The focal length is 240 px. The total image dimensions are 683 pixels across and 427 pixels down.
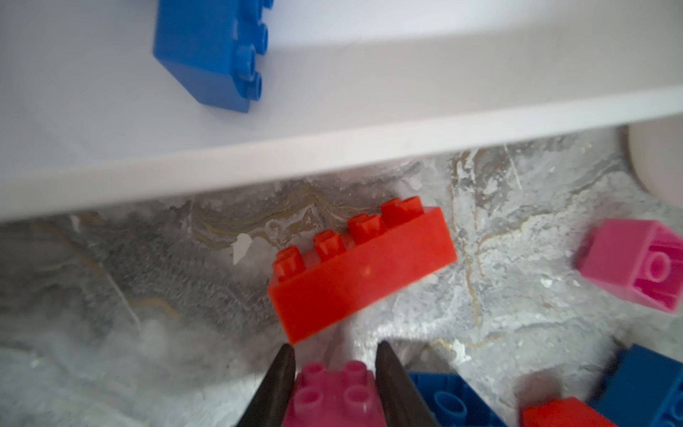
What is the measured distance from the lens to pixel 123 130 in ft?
0.290

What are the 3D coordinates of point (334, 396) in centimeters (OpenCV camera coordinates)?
(0.0, 5.6, 8.1)

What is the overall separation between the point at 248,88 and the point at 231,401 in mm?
121

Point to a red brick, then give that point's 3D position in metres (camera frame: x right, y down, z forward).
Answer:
(362,273), at (0.009, 0.017, 0.079)

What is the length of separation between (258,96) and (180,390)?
11.9 cm

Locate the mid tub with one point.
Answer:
(332, 147)

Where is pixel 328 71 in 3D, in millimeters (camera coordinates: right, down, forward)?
(-2, -58, 100)

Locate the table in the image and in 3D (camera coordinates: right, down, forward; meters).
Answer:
(147, 296), at (-0.077, 0.029, 0.098)

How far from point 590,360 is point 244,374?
0.618 feet

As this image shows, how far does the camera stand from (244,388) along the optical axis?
107mm

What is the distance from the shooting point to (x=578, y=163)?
0.414 ft

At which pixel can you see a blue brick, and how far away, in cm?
(211,56), 6.5 cm

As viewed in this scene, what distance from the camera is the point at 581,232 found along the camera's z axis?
0.129m

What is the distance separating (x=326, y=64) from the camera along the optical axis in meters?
0.099

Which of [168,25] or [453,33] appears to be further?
[453,33]

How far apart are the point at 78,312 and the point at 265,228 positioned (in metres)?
0.079

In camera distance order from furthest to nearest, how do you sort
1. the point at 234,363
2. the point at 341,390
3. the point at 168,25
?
the point at 234,363 > the point at 341,390 > the point at 168,25

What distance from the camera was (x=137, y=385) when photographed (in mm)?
100

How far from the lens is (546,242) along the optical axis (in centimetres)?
12.6

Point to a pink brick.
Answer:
[332,395]

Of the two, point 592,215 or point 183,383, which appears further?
point 592,215

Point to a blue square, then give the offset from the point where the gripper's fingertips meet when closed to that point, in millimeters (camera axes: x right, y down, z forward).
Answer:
[443,403], offset (50, 27, 14)

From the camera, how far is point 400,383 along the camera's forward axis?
0.071m
